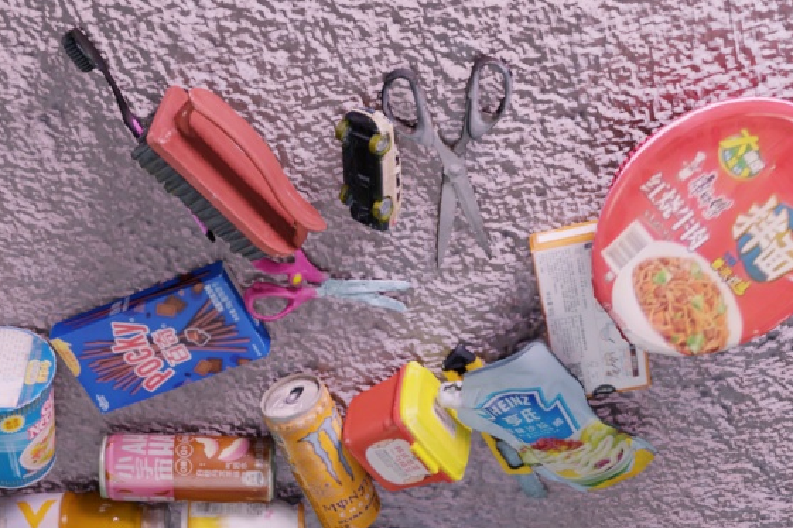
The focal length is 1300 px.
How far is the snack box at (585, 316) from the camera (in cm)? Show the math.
Edges: (551, 229), (613, 392)
True size across the line of sight ≈ 13.7 cm
Size in the image = √((613 − 551)² + (392 − 229)²) = 174 px
Distance = focal length × true size / size in the image = 1300 × 13.7 / 174 = 102.4 cm
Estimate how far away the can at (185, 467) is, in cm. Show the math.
Edges: (98, 467), (274, 469)
True size across the line of sight ≈ 15.1 cm
Size in the image = √((274 − 98)² + (469 − 467)²) = 176 px
Distance = focal length × true size / size in the image = 1300 × 15.1 / 176 = 111.5 cm
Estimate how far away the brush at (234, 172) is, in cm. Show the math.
Edges: (160, 100), (305, 240)
True size across the line of sight ≈ 14.3 cm
Size in the image = √((305 − 160)² + (240 − 100)²) = 202 px
Distance = focal length × true size / size in the image = 1300 × 14.3 / 202 = 92.0 cm
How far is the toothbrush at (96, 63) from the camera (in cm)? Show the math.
Edges: (68, 32), (177, 196)
True size across the line of sight ≈ 14.2 cm
Size in the image = √((177 − 68)² + (196 − 32)²) = 197 px
Distance = focal length × true size / size in the image = 1300 × 14.2 / 197 = 93.7 cm
